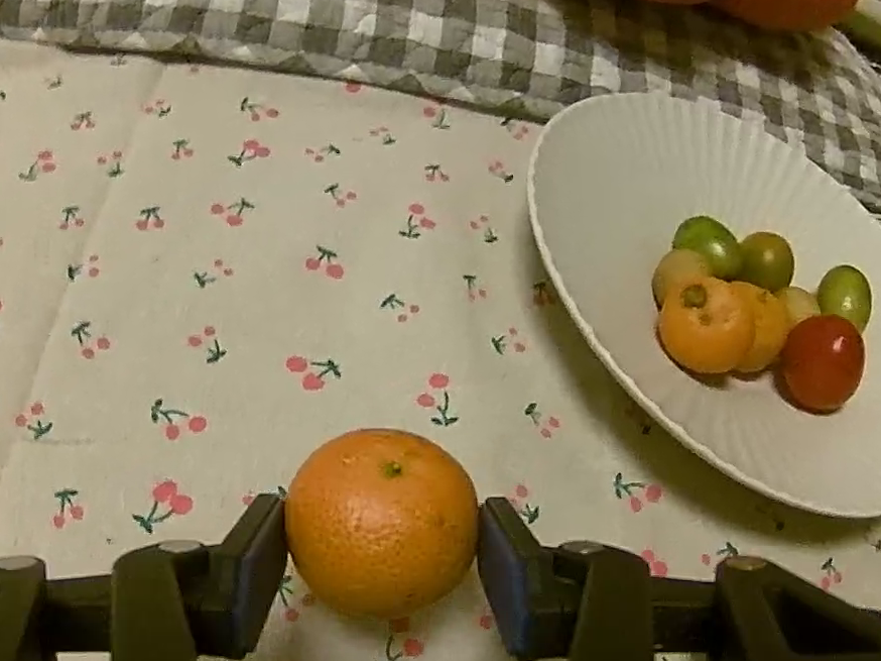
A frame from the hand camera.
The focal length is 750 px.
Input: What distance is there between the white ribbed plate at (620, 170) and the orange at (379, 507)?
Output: The distance separating the white ribbed plate at (620, 170) and the orange at (379, 507) is roughly 8.8 in.
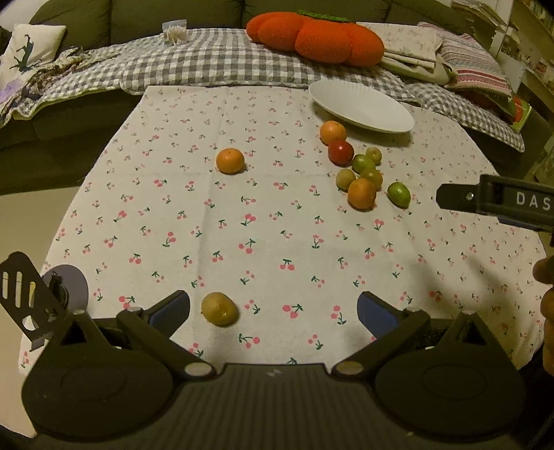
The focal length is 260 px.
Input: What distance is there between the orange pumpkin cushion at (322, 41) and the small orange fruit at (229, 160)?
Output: The distance separating the orange pumpkin cushion at (322, 41) and the small orange fruit at (229, 160) is roughly 15.4 in.
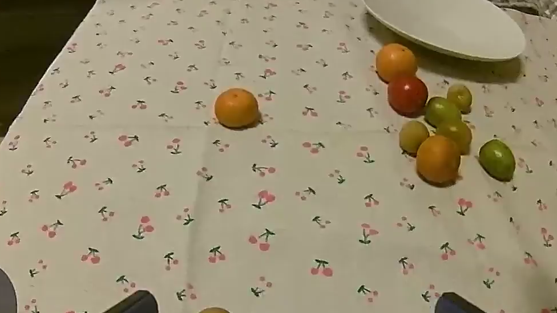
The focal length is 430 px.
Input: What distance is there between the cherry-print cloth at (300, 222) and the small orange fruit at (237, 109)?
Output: The distance separating the cherry-print cloth at (300, 222) and the small orange fruit at (237, 109) is roughly 4.4 in.
